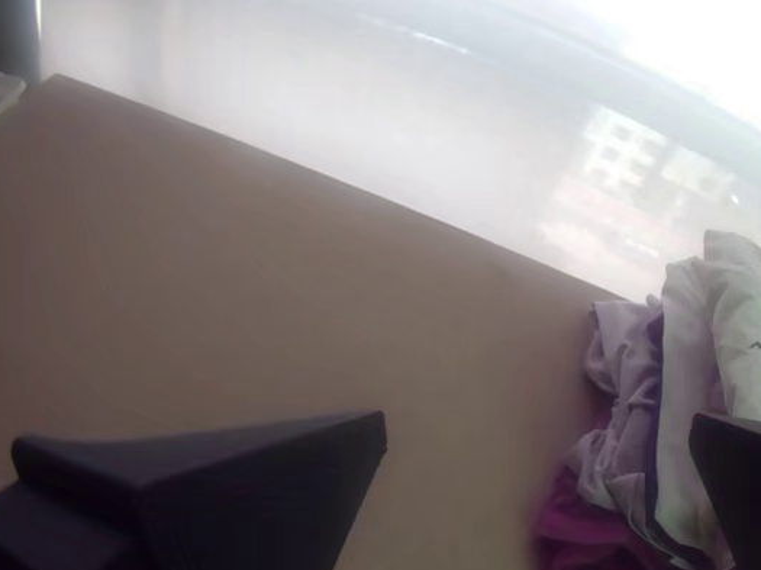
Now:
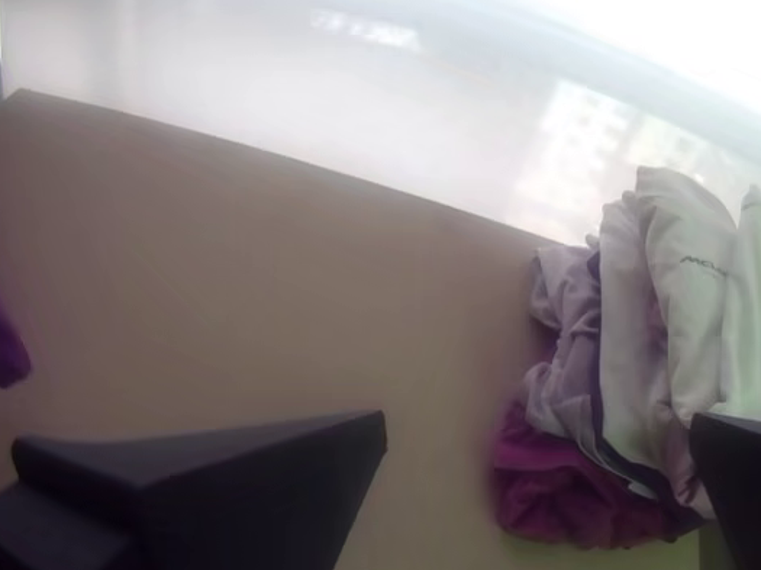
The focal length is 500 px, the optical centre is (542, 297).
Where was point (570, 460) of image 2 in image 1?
[618, 536]
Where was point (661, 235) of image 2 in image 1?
[731, 314]
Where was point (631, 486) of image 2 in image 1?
[672, 560]
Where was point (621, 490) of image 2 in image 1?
[663, 564]
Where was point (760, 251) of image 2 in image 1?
out of view
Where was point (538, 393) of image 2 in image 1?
[591, 465]
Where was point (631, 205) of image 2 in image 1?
[699, 272]
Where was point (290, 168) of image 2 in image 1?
[336, 192]
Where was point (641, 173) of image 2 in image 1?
[708, 238]
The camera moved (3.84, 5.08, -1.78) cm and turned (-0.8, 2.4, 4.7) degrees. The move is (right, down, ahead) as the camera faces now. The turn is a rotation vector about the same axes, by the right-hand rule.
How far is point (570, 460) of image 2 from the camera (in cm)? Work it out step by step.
Same point in image 1: (618, 536)
Lens distortion: too large to triangulate
Depth by eye ~ 38.6 cm
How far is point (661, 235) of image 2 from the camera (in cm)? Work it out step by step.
Same point in image 1: (731, 314)
Lens distortion: too large to triangulate
Depth by eye ~ 42.6 cm
